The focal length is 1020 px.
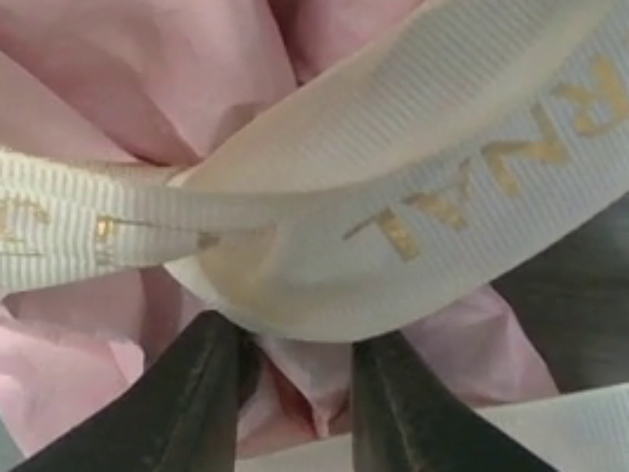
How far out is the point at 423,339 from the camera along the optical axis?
0.14 meters

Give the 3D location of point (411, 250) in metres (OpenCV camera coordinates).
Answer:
(0.011, 0.002, 0.120)

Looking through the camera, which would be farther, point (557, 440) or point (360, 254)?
point (557, 440)

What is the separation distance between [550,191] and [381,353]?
28 mm

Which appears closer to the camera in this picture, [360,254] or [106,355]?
[360,254]

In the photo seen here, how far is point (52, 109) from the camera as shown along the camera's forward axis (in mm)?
111

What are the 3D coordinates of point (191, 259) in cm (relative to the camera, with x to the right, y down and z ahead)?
(-1.4, 0.3, 11.2)

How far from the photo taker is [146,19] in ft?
0.36

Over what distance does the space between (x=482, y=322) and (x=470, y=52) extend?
52mm

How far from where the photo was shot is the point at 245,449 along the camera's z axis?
137mm

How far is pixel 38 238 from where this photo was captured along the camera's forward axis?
0.338 feet

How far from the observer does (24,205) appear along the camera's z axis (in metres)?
0.10

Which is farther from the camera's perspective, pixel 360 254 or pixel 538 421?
pixel 538 421

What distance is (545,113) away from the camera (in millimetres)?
117

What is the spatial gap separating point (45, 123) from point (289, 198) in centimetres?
2.8

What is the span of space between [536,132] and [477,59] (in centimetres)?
1.6

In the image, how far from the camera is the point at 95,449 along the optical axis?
9.2 centimetres

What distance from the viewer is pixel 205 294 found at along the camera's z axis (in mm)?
116

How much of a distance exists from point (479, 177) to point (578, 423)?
0.04 meters

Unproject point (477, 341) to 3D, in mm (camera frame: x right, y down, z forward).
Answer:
(23, 15, 146)

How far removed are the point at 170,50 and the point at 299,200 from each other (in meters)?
0.02
